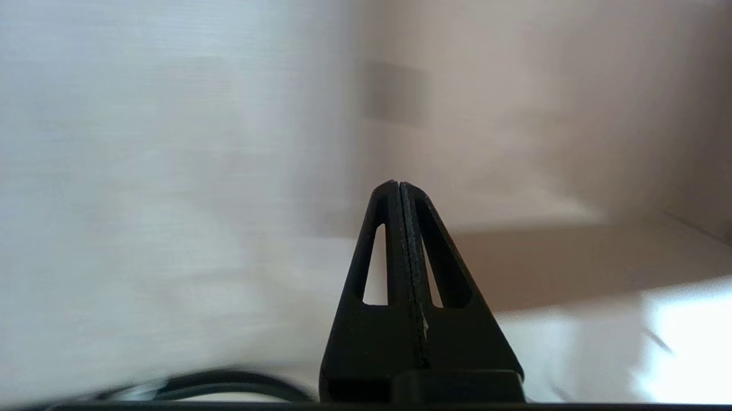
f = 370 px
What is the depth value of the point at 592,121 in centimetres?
32.0
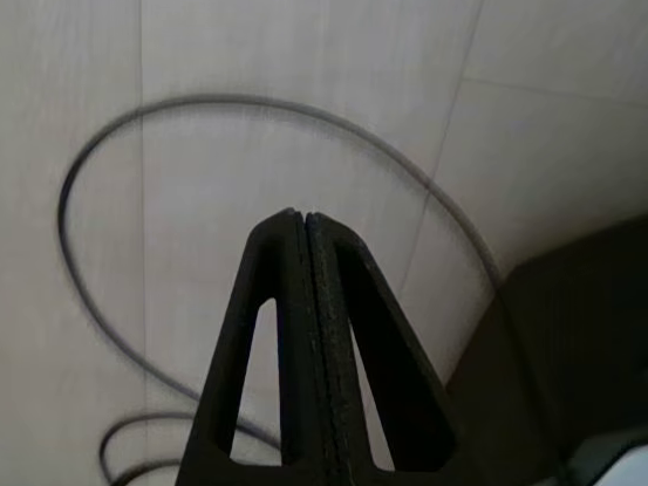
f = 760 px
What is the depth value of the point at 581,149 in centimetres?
47.4
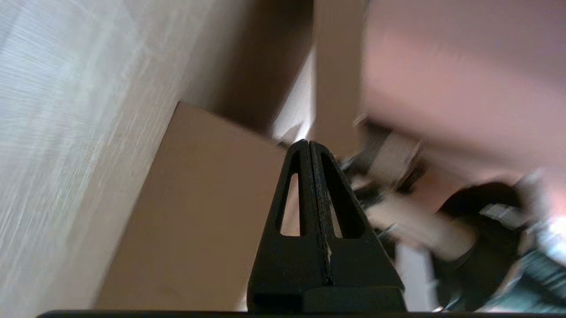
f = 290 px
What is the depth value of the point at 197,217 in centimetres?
23.0
